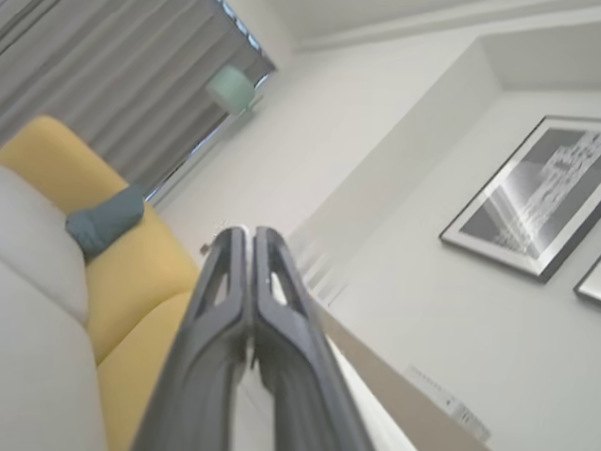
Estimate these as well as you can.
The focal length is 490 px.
farther from camera: the point at (47,168) than the point at (4,298)? Reply YES or NO.
Answer:
YES
Which is farther out, the point at (138,258) or the point at (587,305)?
Answer:
The point at (138,258)
Could you estimate how far the point at (479,212) is from the camera?
Answer:
Approx. 1.76 meters
